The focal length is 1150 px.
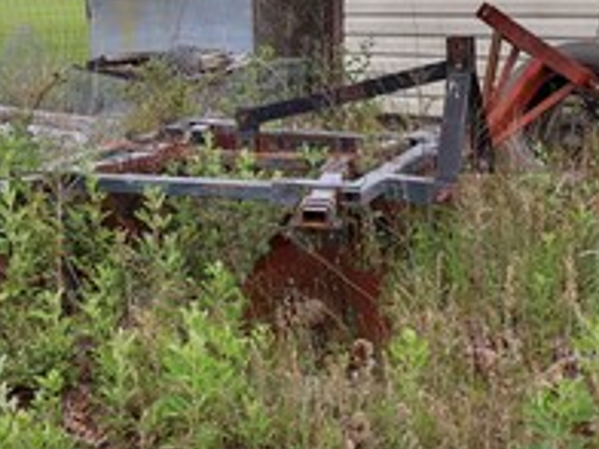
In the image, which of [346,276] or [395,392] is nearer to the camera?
[395,392]

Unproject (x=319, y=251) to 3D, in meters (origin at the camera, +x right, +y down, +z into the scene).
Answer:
(0.06, 0.10, 4.33)

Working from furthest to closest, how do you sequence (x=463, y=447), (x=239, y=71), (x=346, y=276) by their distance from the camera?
(x=239, y=71)
(x=346, y=276)
(x=463, y=447)

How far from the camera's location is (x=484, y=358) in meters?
3.78

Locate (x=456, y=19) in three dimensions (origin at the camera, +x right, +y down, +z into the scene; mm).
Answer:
(1170, -1575, 9172)

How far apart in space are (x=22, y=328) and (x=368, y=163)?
1.98m

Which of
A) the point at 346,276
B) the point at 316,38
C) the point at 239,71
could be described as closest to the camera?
the point at 346,276

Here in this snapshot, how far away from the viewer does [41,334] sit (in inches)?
149

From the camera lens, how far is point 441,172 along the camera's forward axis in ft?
14.8

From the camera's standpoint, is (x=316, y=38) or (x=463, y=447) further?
(x=316, y=38)

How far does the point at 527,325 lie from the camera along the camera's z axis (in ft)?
13.3

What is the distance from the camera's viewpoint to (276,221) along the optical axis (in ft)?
14.5

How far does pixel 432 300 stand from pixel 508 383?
47 cm

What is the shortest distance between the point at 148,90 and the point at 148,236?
3164 millimetres

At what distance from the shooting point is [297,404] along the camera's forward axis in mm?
3426

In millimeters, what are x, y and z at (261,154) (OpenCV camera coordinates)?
(-183, -328, 5460)

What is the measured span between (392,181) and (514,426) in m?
1.25

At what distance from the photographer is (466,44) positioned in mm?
4910

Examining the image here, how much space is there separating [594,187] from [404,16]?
4.69m

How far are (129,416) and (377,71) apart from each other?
20.5ft

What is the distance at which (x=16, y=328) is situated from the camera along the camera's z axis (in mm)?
3932

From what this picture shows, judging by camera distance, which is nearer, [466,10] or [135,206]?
[135,206]

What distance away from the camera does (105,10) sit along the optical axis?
1060cm
